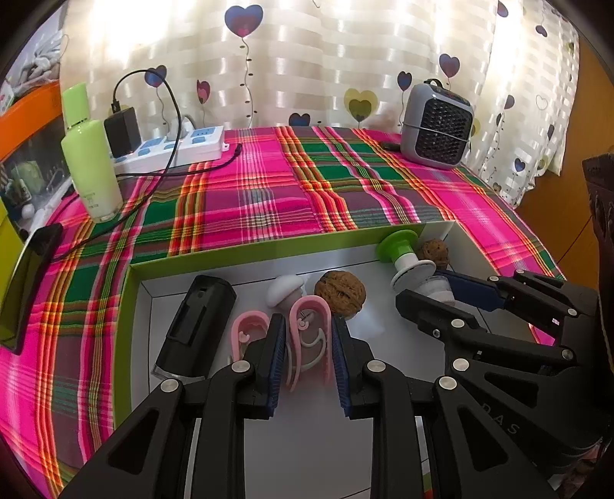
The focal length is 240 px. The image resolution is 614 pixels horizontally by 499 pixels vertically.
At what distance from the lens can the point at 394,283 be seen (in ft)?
0.475

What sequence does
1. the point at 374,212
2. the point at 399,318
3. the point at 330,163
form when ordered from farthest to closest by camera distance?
the point at 330,163, the point at 374,212, the point at 399,318

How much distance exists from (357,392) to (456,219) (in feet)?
0.799

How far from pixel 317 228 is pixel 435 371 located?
141 mm

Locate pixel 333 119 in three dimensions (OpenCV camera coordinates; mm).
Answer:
(55, -287, 418)

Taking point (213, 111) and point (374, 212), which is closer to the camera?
point (374, 212)

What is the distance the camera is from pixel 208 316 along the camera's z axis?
0.373ft

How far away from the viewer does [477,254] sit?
148 mm

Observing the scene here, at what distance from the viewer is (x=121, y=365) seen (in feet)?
0.259

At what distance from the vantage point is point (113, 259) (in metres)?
0.153

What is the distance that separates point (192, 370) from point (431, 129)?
0.379m

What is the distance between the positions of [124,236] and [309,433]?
0.217 m

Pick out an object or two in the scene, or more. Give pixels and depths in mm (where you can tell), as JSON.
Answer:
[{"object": "grey fan", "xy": [438, 125], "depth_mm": 261}, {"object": "white cap", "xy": [284, 290], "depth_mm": 125}, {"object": "white power strip", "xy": [180, 148], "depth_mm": 244}, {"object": "black case", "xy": [196, 326], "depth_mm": 106}, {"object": "pink clip", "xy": [311, 338], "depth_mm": 115}, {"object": "glossy pale green bottle", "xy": [90, 161]}]

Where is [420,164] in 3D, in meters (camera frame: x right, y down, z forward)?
(0.179, -0.151, 0.319)

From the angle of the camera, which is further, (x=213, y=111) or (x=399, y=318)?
(x=213, y=111)

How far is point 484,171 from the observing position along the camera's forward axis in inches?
24.62

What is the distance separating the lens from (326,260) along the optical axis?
155 millimetres

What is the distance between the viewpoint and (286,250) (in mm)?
139
